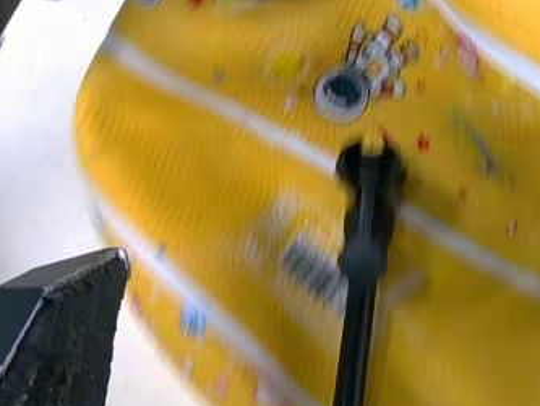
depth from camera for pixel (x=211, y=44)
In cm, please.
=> 18.7 cm.
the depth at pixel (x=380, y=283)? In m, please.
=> 0.173 m.
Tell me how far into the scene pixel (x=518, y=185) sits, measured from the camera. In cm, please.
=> 15.8 cm.
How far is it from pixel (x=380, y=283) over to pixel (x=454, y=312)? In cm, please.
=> 2.1 cm.
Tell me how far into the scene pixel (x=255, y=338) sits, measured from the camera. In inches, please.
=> 6.7 in.
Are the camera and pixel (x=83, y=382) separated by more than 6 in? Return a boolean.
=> False
